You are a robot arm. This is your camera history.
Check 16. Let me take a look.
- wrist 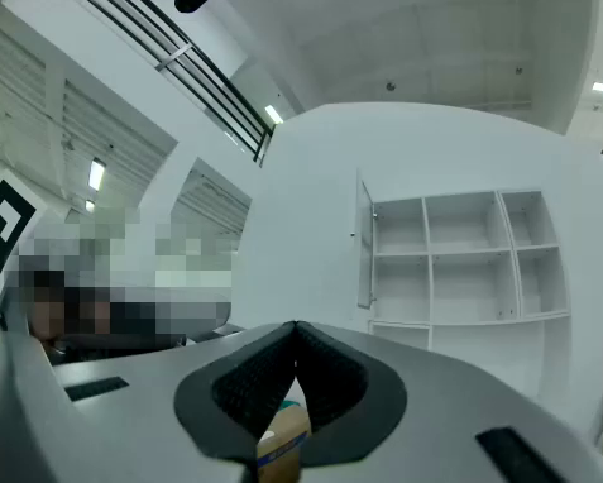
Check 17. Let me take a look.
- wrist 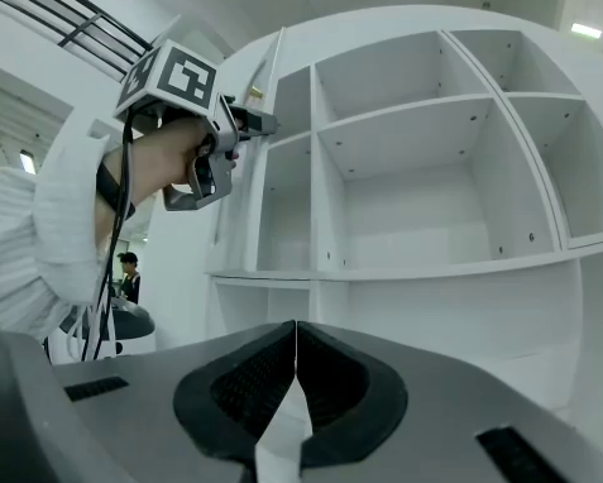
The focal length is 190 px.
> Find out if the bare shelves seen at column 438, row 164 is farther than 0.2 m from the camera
Yes.
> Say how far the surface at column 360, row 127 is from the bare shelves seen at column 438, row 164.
0.28 m.
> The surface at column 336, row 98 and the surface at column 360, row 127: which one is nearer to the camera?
The surface at column 360, row 127.
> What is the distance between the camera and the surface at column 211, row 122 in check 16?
1.54 m.
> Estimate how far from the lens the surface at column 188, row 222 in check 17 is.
1.00 m.
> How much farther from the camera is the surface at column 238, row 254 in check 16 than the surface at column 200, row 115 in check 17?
1.70 m.
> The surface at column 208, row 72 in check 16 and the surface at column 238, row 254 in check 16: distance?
2.21 m.
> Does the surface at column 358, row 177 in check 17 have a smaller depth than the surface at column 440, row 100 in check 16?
Yes.
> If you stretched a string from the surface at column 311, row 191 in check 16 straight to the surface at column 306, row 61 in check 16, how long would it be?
3.53 m.
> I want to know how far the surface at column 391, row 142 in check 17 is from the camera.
0.39 m.
